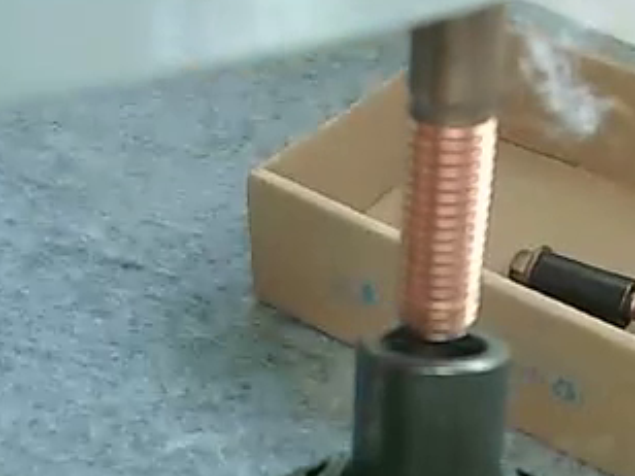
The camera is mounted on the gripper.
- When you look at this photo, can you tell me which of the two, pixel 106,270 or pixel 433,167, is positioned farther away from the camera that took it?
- pixel 106,270
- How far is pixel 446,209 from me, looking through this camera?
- 10 centimetres
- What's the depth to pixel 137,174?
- 38 centimetres
